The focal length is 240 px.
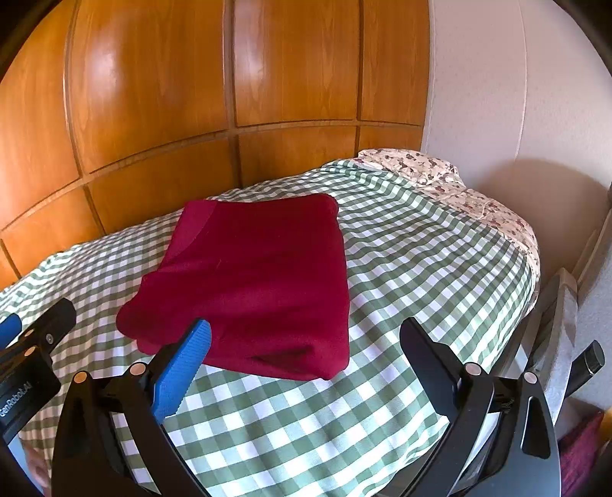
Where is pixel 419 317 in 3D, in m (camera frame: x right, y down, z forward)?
(0.130, 0.073, 0.240)

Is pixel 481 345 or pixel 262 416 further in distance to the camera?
pixel 481 345

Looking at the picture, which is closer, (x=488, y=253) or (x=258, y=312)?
(x=258, y=312)

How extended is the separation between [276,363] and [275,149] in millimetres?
530

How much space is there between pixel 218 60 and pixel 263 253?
44.7cm

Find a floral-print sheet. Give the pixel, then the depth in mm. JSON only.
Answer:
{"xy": [459, 190], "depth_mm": 578}

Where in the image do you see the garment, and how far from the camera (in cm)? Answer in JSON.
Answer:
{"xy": [260, 283], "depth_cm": 19.5}

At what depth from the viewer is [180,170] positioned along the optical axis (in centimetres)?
46.7

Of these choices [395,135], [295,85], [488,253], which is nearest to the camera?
[488,253]

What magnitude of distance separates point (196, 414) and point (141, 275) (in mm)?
229

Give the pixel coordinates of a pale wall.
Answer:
[516,95]

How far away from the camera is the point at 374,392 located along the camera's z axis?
0.567 feet

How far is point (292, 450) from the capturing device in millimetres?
133

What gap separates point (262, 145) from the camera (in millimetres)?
539

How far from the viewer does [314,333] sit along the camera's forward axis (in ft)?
0.538

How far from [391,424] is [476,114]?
929mm

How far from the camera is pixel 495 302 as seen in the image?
24.5cm

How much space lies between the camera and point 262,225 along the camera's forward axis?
0.278m

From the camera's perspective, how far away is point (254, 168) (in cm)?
56.7

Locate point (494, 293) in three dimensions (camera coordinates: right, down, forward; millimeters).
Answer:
(275, 59, 257)
